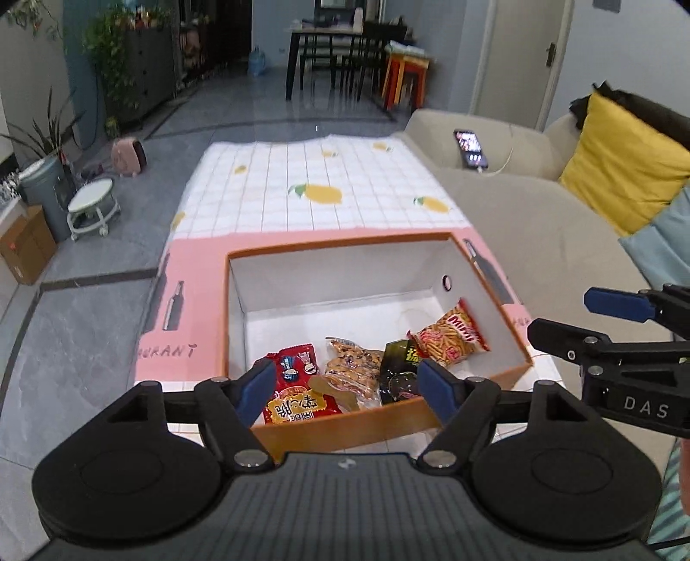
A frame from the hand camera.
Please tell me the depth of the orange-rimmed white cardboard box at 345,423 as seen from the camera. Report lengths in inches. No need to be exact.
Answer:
The orange-rimmed white cardboard box at 345,423 lies at roughly 10 in from the camera.
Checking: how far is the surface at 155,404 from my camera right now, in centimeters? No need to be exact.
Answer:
Along the camera's viewing axis, the surface at 155,404 is 8 cm out.
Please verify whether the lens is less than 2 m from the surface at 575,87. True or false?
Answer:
True
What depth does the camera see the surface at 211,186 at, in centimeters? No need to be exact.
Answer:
Seen from the camera, the surface at 211,186 lies at a depth of 67 cm.
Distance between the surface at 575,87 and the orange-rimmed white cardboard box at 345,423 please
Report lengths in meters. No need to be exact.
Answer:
The estimated distance from the orange-rimmed white cardboard box at 345,423 to the surface at 575,87 is 1.72 m.
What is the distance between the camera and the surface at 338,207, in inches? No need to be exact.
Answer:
The range from the camera to the surface at 338,207 is 25 in.
